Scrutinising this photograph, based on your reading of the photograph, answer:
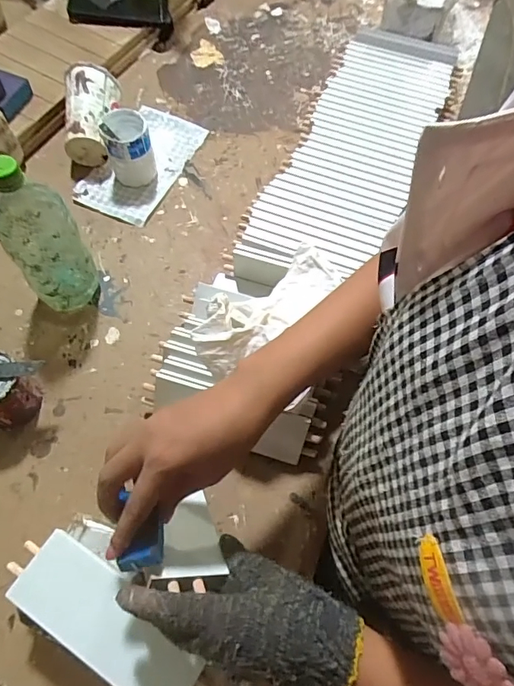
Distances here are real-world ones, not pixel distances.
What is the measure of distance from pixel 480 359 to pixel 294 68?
85.8 centimetres

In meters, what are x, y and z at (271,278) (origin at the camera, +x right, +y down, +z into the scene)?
(0.019, -0.085, 0.603)

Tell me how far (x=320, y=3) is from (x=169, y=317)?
2.803 ft

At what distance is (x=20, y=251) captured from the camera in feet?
1.635

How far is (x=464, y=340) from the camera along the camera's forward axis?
22.9 cm

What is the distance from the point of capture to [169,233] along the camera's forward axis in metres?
0.679

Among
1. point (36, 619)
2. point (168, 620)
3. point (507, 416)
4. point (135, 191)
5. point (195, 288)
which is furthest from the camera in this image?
point (135, 191)

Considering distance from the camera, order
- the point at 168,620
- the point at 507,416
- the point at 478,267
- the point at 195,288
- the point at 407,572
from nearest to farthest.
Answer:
the point at 507,416
the point at 478,267
the point at 407,572
the point at 168,620
the point at 195,288

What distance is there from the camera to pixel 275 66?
895mm

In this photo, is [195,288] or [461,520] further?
[195,288]

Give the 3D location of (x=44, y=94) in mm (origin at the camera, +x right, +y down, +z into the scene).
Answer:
(-353, -412, 770)

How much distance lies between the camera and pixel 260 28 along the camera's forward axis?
3.166ft

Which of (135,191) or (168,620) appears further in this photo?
(135,191)

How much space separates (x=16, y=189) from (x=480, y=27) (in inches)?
39.28

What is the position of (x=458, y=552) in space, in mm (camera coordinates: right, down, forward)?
(96, 100, 214)

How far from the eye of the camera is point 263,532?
19.31 inches

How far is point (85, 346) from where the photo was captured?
592mm

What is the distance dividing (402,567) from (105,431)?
0.383 meters

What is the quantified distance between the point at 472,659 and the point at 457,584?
0.033 meters

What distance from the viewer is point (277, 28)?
969 mm

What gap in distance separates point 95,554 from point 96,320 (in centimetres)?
30.1

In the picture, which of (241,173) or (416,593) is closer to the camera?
(416,593)

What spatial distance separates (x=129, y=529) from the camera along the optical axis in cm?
33.0
